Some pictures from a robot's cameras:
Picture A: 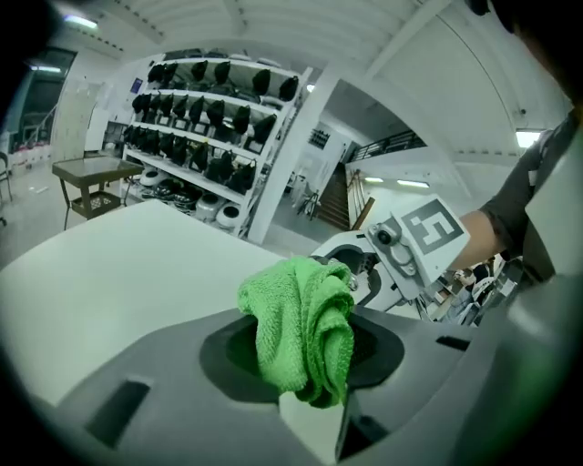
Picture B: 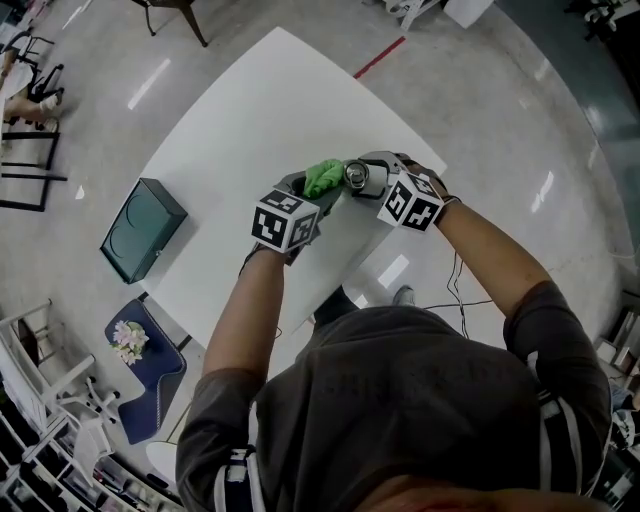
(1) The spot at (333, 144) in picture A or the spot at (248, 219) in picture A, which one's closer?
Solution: spot at (248, 219) in picture A
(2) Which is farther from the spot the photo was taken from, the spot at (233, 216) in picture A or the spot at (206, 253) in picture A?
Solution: spot at (233, 216) in picture A
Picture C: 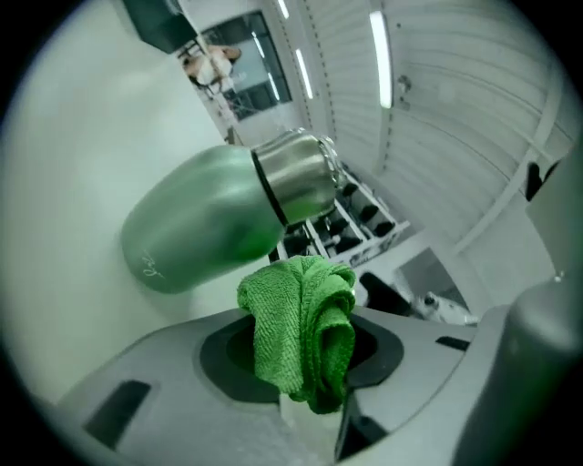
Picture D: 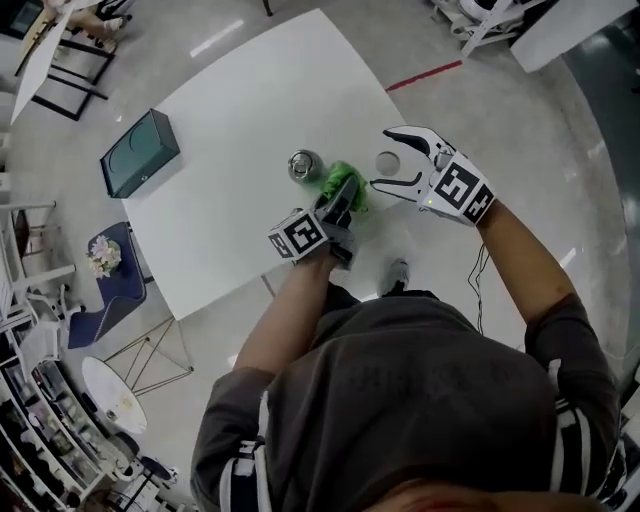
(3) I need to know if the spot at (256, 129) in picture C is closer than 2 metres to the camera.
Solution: No.
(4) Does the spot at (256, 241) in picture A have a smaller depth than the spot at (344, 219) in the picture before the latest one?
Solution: No.
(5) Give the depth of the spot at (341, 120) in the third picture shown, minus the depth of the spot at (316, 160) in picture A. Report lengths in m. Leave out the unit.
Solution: -3.69
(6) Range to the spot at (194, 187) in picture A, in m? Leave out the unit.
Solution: 1.50
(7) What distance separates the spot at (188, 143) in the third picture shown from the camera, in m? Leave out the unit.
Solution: 0.18
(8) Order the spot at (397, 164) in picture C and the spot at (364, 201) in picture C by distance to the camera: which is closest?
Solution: spot at (364, 201) in picture C
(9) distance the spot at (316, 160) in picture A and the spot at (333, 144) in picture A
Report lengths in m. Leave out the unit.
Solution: 1.33
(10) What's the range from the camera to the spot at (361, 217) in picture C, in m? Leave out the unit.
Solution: 1.49
